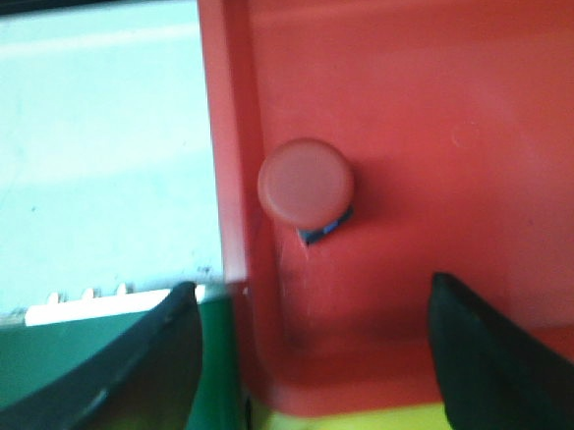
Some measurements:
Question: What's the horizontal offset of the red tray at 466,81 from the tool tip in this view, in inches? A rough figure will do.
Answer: Right 3 in

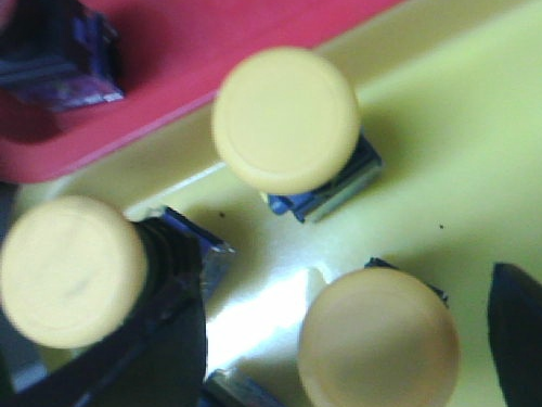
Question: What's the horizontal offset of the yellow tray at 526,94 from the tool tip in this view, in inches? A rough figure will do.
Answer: Right 3 in

